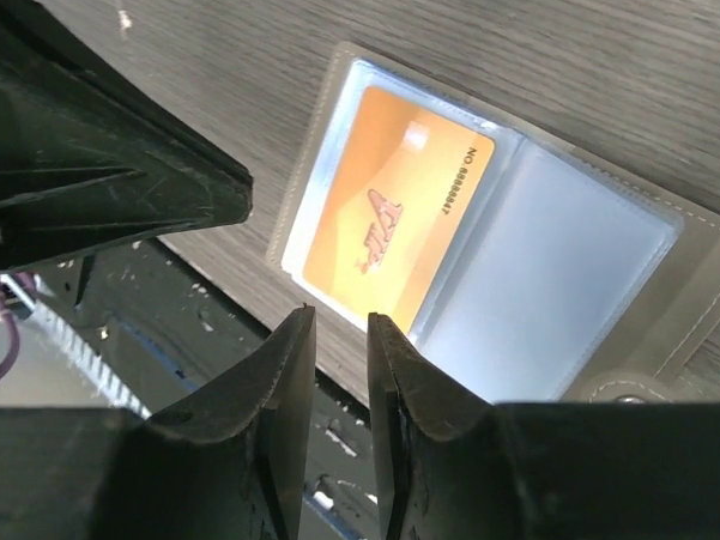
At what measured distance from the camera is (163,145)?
5.70 inches

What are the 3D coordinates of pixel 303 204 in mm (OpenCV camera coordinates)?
(-25, -29, 230)

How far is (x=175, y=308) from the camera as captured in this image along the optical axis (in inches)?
11.55

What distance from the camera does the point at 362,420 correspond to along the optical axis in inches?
9.41

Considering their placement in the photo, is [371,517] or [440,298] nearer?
[440,298]

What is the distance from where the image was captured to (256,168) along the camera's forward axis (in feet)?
0.791

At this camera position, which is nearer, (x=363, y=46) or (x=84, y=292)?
(x=363, y=46)

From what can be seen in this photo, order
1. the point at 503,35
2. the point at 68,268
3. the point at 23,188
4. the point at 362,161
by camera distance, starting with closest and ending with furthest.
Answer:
the point at 23,188, the point at 503,35, the point at 362,161, the point at 68,268

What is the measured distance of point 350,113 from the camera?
0.672 feet

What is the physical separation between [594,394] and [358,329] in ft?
0.317

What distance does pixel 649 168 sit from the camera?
159mm

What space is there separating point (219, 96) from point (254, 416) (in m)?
0.206

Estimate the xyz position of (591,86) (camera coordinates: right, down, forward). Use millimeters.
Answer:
(73, -58, 163)

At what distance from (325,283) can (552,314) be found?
92 mm

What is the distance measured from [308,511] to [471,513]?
0.246m

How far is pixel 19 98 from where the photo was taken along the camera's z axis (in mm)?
124

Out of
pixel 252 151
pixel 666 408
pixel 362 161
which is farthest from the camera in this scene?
pixel 252 151

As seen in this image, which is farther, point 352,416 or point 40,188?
point 352,416

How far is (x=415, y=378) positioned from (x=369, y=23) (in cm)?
15.4

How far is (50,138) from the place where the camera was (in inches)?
5.26

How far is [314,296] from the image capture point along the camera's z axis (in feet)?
0.782

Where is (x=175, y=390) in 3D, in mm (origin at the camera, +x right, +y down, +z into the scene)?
(-110, 72, 304)

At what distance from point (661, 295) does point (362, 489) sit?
0.516 feet
